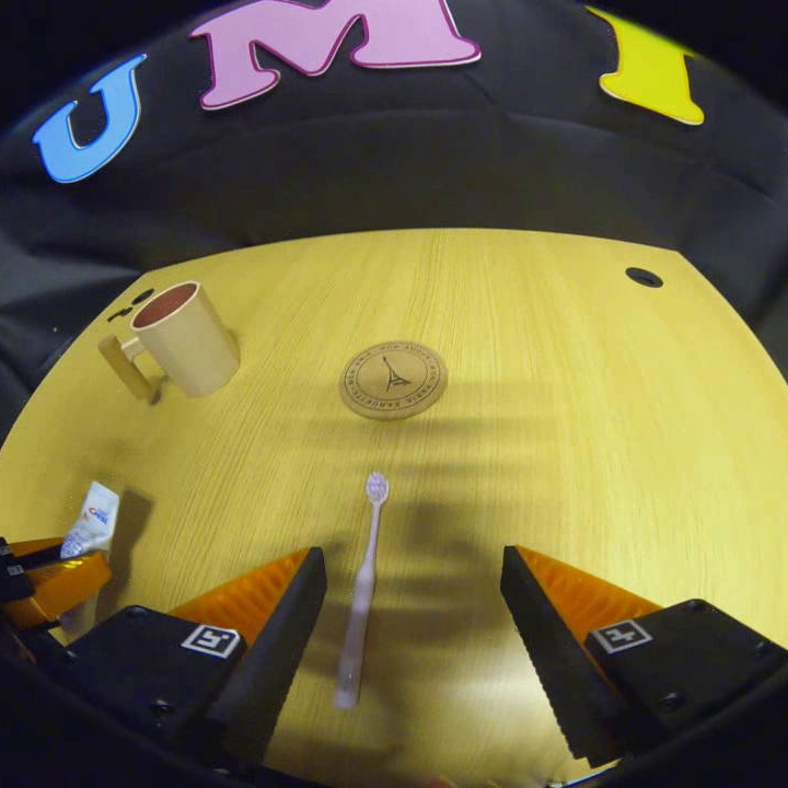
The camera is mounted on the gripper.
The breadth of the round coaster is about 9.2 cm.
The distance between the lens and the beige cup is 26.0 cm.
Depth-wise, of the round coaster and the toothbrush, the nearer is the toothbrush.
